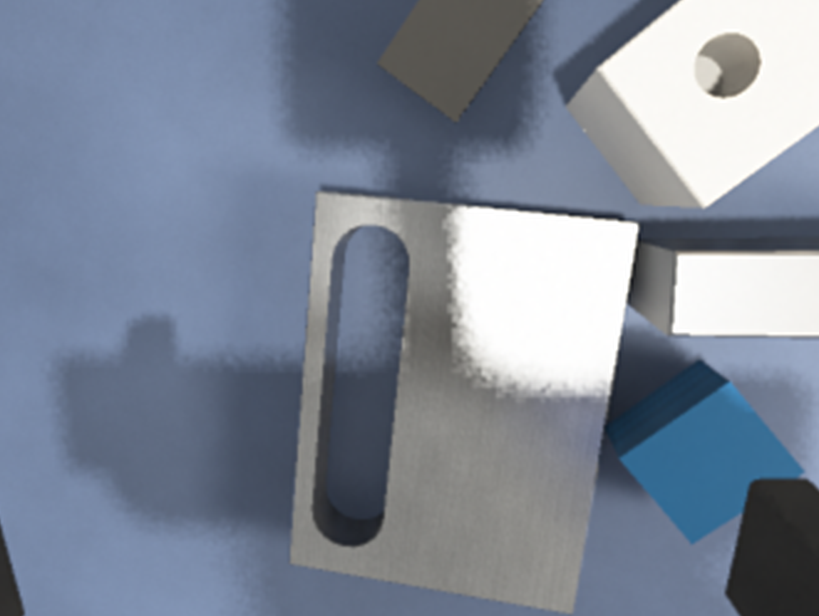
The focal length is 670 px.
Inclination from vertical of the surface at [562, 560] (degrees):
90
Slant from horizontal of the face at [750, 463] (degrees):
0
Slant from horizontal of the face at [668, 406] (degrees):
89
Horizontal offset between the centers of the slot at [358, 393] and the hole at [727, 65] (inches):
4
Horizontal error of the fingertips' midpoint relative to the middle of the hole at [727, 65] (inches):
3
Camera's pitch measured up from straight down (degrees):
11
